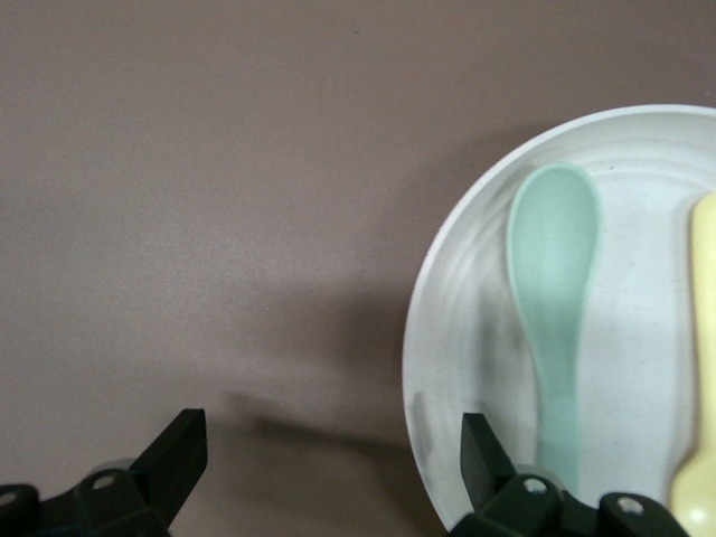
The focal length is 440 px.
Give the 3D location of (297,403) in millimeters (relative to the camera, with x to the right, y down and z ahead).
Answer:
(-26, 53, 176)

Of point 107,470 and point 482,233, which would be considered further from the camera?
point 482,233

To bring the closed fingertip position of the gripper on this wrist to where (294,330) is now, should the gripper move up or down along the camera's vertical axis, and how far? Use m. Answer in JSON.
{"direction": "up", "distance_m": 0.039}

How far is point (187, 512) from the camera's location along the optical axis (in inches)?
6.77

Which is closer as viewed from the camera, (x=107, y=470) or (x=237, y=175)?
(x=107, y=470)

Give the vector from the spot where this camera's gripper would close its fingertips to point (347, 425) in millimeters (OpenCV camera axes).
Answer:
(5, 0, 12)

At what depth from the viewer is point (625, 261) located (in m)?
0.181

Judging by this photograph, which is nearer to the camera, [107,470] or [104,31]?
[107,470]

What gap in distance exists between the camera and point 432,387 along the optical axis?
17.6cm

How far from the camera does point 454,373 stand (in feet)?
0.581

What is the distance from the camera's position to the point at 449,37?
194 millimetres

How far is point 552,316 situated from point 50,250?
0.690 feet

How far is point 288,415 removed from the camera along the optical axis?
17.6 cm

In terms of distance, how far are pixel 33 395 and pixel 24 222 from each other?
73 millimetres

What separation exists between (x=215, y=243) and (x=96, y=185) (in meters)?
0.058

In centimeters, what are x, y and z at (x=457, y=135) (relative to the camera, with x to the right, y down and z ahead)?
(4.2, -6.0, 18.9)

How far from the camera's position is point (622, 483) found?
17.2 cm

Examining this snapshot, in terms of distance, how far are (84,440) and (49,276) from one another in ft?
0.227

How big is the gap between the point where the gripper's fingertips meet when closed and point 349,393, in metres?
0.019

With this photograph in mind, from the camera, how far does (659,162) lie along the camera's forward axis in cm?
18.3

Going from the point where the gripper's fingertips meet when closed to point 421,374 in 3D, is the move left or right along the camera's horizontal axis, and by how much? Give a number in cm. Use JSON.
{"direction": "right", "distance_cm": 3.4}

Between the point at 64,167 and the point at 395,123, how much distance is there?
14.5cm

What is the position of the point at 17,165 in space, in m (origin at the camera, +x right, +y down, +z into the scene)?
(-0.149, -0.047, 0.187)

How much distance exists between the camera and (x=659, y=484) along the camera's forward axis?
17.2 centimetres

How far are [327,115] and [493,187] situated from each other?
7.8 cm
